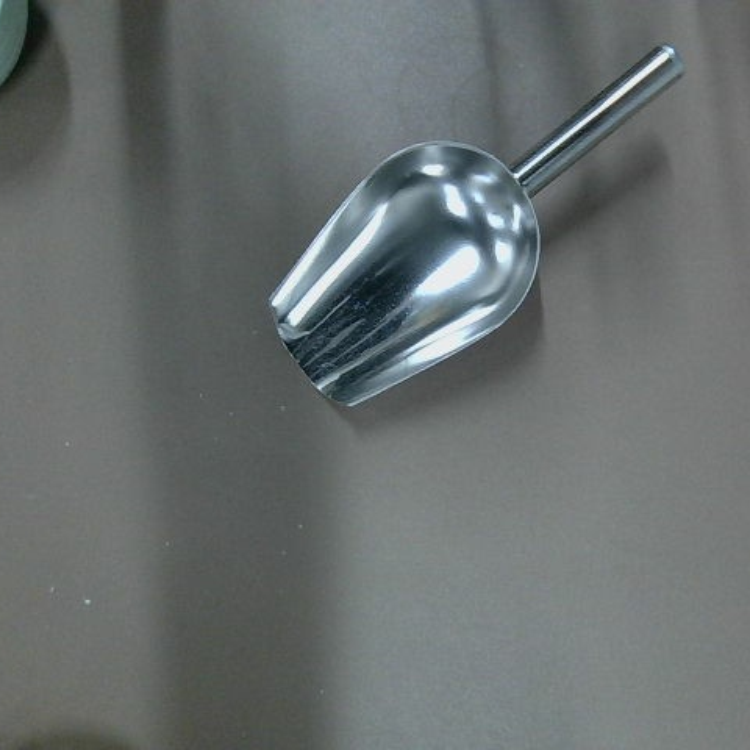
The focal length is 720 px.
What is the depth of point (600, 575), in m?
0.376
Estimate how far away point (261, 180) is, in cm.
38.3
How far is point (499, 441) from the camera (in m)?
0.378
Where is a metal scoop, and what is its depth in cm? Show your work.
Position in the image: (414, 291)
Edges: (421, 144), (538, 261)
Span in the image = sqrt((538 - 421)**2 + (261 - 144)**2) = 165 px
Physical span ~ 7.9 cm
Depth = focal length * physical span / span in the image = 720 * 7.9 / 165 = 34.5 cm
